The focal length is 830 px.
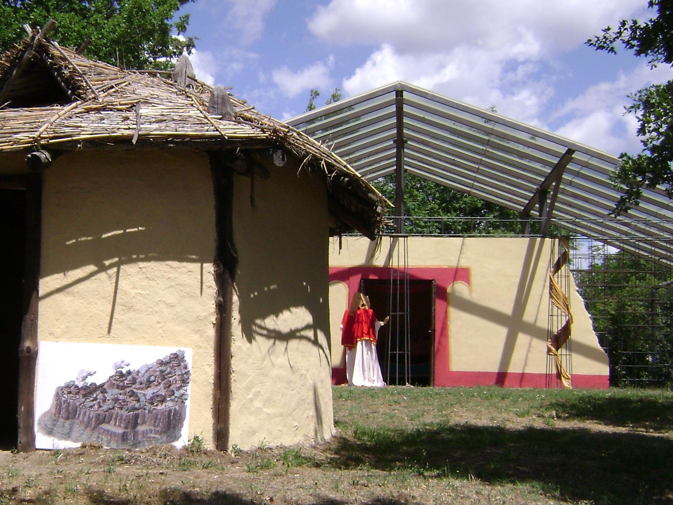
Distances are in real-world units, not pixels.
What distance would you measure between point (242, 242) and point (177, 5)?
600 inches

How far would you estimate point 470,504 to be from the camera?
6.34 metres

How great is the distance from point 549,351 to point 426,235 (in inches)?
135

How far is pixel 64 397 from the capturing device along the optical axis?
7456 millimetres

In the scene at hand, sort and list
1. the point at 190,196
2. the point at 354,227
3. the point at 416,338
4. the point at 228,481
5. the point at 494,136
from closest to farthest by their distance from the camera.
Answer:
the point at 228,481 < the point at 190,196 < the point at 354,227 < the point at 494,136 < the point at 416,338

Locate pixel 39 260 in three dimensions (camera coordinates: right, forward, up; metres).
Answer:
(-2.73, 7.59, -0.07)

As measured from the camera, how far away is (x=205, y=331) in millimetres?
7717

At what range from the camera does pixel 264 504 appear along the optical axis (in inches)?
235

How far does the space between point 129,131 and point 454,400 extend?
7417 mm

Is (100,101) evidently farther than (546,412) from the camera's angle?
No

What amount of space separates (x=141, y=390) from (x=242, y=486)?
1.60 m

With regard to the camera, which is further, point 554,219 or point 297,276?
point 554,219

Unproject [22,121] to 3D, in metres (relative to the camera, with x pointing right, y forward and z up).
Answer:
(-2.97, 7.87, 1.23)

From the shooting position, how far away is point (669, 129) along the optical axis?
9.72m

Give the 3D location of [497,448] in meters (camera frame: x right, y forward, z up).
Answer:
(1.74, 8.90, -2.12)

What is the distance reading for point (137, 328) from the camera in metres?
7.64

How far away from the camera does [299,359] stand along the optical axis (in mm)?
8867

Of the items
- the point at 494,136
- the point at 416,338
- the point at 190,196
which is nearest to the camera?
the point at 190,196

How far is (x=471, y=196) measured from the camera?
2649cm

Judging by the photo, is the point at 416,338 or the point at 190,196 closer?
the point at 190,196

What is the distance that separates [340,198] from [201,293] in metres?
2.70

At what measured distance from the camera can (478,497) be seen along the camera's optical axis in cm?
653

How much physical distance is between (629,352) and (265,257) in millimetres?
12303
